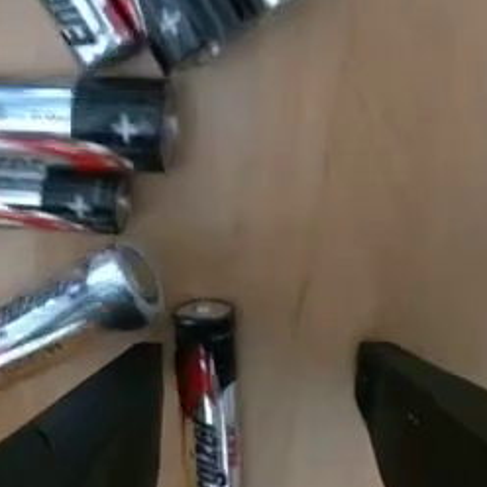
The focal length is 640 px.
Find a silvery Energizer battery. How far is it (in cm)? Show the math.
Location: (105, 297)
Edges: (4, 303), (34, 370)
Size in the image = √((34 − 4)² + (370 − 303)²) = 73 px
Physical size ≈ 1.1 cm
Depth = focal length × physical size ÷ size in the image = 640 × 1.1 ÷ 73 = 9.6 cm
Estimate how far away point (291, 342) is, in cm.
10.4
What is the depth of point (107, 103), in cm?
8.4
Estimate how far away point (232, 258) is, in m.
0.101
